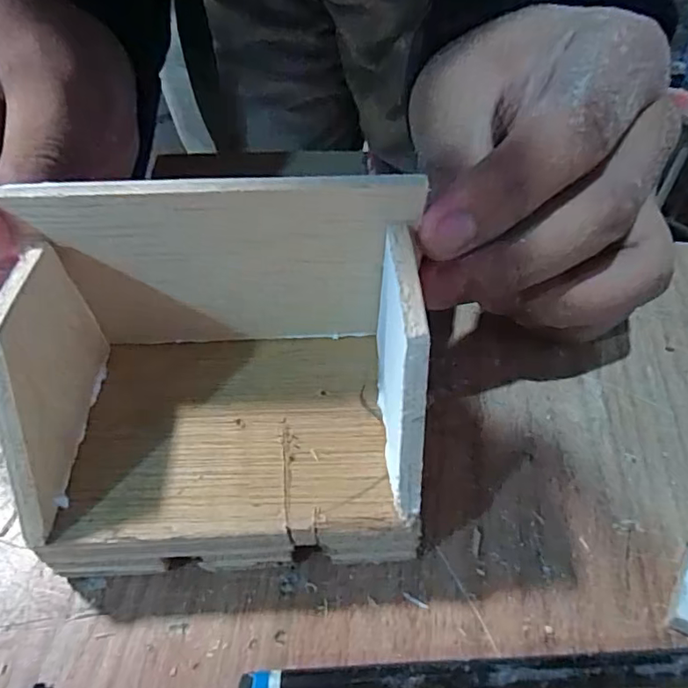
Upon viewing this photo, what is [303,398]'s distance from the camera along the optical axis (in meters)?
0.134

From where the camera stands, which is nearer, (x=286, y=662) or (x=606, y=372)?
(x=286, y=662)

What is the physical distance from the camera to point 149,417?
0.130 metres

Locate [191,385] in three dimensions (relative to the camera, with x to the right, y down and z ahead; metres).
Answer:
(-0.039, 0.012, 0.138)

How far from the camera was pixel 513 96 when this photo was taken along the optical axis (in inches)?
6.46

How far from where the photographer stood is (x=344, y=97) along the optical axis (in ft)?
1.738

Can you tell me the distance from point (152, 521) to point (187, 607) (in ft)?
0.075

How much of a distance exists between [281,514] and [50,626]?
0.058 m

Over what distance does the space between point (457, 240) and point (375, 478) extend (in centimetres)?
5.7

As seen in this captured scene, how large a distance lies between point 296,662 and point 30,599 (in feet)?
0.208

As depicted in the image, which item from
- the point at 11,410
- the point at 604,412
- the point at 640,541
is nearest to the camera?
the point at 11,410

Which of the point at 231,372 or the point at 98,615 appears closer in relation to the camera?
the point at 98,615

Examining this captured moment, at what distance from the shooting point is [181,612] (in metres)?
0.112

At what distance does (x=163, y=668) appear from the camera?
0.337 ft

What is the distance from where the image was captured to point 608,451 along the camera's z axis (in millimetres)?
144

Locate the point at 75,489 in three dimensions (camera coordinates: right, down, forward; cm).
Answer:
(-6.0, 3.4, 11.5)

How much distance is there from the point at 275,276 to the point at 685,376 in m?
0.129

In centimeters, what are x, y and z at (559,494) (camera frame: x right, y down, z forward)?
(5.7, 4.1, 13.4)

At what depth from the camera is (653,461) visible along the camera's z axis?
141 mm

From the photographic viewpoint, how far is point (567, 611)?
111 millimetres

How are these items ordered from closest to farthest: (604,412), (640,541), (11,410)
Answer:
(11,410)
(640,541)
(604,412)

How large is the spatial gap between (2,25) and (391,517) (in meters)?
0.165
